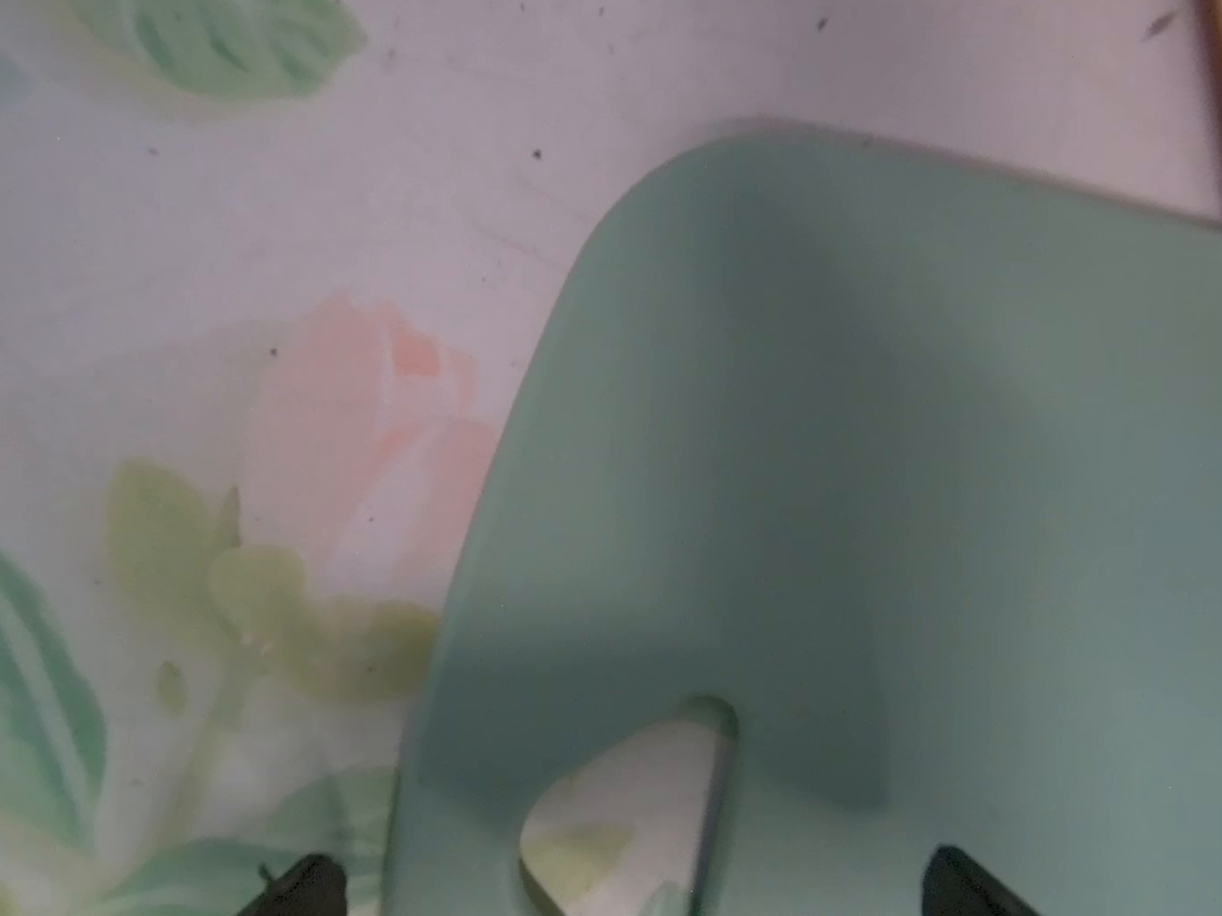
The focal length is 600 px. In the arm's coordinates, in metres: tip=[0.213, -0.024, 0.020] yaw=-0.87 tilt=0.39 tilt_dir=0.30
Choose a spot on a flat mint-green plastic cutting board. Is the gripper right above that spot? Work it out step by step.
Flat mint-green plastic cutting board: at (998, 551)
Spot straight below the gripper: (627, 802)
Offset right in the image ≈ 0.069 m
Offset up in the image ≈ 0.040 m
Image right, in the arm's axes = (cos(yaw), sin(yaw)) = (cos(-0.87), sin(-0.87)) = (0.645, -0.764)
Image up, in the arm's axes = (-sin(yaw), cos(yaw)) = (0.764, 0.645)
Move = offset right × image right + offset up × image up = 0.069 × (0.645, -0.764) + 0.040 × (0.764, 0.645) = (0.075, -0.027) m
New position = tip + move = (0.213, -0.024) + (0.075, -0.027) = (0.288, -0.051) m
Length of the move = √(0.075² + (-0.027)²) = 0.080 m
Lined up (within 0.02 m)? 0.080 ≥ 0.02, so no
